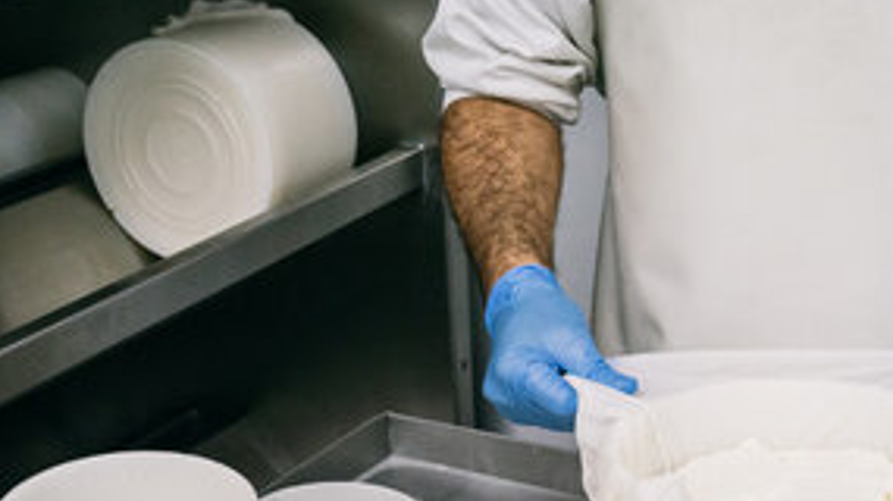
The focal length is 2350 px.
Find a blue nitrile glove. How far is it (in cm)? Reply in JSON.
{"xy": [540, 352], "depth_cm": 197.2}
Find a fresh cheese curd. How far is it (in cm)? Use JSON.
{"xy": [806, 483], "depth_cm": 178.1}
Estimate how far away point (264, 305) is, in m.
2.732
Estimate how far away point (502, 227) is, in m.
2.228
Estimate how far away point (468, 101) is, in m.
2.352
